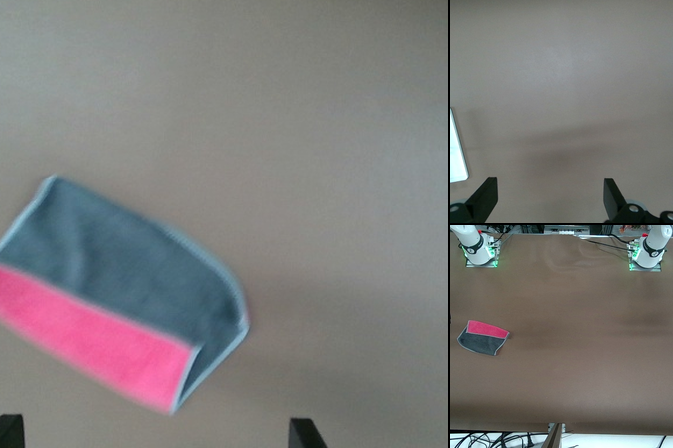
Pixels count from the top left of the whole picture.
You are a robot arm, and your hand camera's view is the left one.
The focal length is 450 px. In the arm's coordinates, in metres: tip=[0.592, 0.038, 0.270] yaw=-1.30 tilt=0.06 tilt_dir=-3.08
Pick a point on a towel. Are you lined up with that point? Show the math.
Towel: pixel (108, 318)
Where the gripper would land: (179, 274)
Offset right in the picture ≈ -0.071 m
Offset up in the picture ≈ -0.043 m
Picture right, in the arm's axes = (cos(yaw), sin(yaw)) = (cos(-1.30), sin(-1.30)) = (0.267, -0.964)
Picture up, in the arm's axes = (-sin(yaw), cos(yaw)) = (0.964, 0.267)
Move = offset right × picture right + offset up × picture up = -0.071 × (0.267, -0.964) + (-0.043) × (0.964, 0.267) = (-0.060, 0.057) m
New position = tip + move = (0.592, 0.038) + (-0.060, 0.057) = (0.532, 0.095) m
Length of the move = √((-0.060)² + 0.057²) = 0.083 m
Lined up (within 0.02 m)? 0.083 ≥ 0.02, so no
